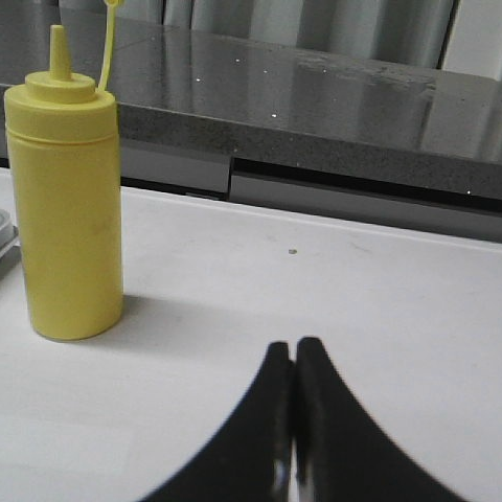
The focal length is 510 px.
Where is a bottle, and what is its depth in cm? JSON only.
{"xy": [61, 119], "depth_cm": 28.6}
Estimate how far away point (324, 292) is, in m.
0.457
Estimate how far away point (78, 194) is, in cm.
30.7
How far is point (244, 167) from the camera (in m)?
0.587
